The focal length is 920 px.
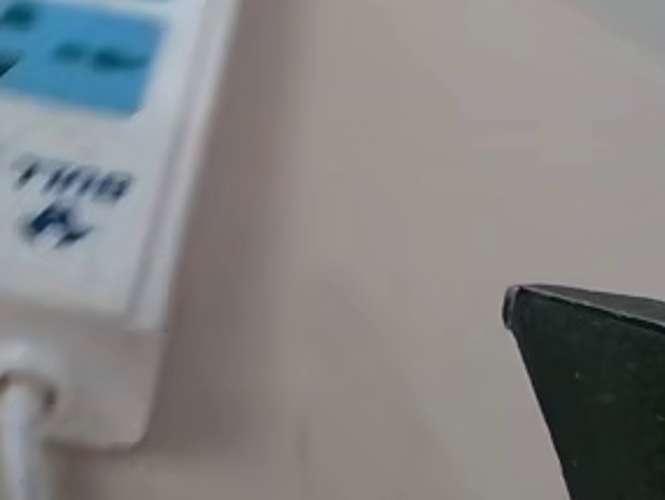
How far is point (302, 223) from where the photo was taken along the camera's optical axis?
20.4cm

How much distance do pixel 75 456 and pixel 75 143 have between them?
5.3 centimetres

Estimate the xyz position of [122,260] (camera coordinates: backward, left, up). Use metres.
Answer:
(-0.141, 0.033, -0.002)

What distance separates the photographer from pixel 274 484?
0.159 meters

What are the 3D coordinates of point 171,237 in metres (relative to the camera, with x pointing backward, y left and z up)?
(-0.149, 0.026, 0.002)

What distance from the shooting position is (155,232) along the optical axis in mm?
148

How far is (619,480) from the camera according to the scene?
9.0cm

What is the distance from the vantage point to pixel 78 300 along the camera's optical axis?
0.134m

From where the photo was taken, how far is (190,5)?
194 mm

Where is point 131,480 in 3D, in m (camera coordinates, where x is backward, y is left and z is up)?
(-0.150, 0.033, -0.038)

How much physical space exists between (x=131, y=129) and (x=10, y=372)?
4.9cm

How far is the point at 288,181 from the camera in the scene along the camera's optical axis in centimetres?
21.2

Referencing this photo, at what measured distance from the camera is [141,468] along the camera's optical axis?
15.2 cm

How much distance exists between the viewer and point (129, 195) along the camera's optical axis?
0.151 m
